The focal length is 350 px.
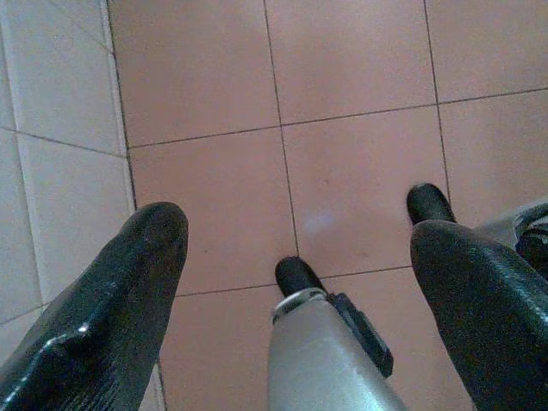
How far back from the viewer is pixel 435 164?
666mm

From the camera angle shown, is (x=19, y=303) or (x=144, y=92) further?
(x=144, y=92)

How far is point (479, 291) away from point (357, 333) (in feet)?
0.797

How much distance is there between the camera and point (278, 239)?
69.0 centimetres

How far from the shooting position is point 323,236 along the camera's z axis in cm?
68.5

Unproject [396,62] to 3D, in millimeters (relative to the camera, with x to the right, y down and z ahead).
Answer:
(233, -272, 663)

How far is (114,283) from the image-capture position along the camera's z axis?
0.064m

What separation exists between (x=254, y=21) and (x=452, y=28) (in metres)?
0.376

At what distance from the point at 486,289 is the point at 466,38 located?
744 mm

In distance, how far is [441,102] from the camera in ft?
2.168

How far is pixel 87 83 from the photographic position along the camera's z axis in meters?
0.593

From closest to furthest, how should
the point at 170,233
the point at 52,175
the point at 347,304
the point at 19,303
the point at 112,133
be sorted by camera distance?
1. the point at 170,233
2. the point at 347,304
3. the point at 19,303
4. the point at 52,175
5. the point at 112,133

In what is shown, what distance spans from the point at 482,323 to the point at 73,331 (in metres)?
0.076

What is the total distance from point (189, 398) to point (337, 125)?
62.4 cm

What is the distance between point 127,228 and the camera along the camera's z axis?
0.266ft

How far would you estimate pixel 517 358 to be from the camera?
6.1 centimetres

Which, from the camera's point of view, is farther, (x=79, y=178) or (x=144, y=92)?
(x=144, y=92)

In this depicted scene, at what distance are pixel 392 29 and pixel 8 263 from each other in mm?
704

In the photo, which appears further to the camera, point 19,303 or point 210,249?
point 210,249

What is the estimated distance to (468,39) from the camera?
0.653 metres

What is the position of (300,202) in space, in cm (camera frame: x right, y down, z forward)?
(5.1, -0.5, 68.5)

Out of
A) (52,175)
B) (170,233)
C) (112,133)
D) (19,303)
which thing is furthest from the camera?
(112,133)

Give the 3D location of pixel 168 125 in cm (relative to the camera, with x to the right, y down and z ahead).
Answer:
(-21.0, -16.0, 70.1)
